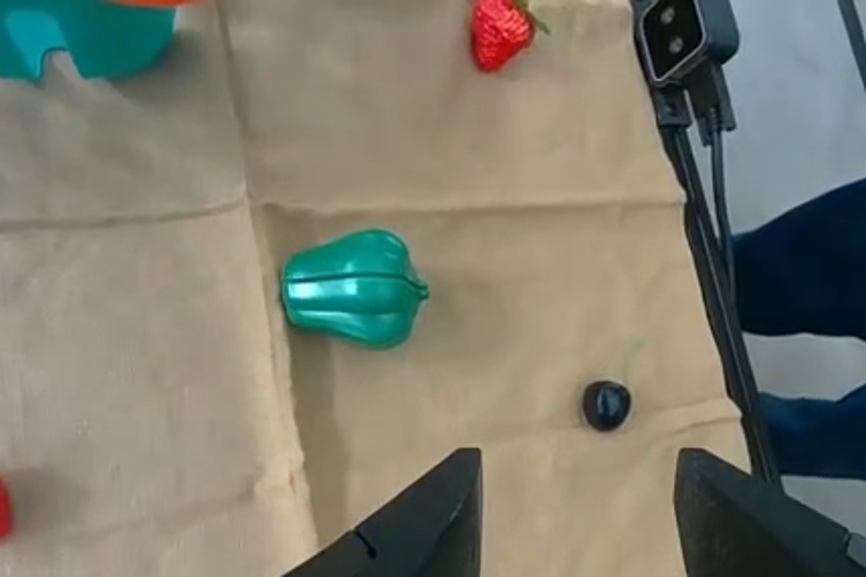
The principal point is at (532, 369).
(1) What are the coordinates, in cm, of the green toy pepper in a camera-centered frame with axes x right, y down, z forward?
Solution: (-7.1, -3.2, 26.1)
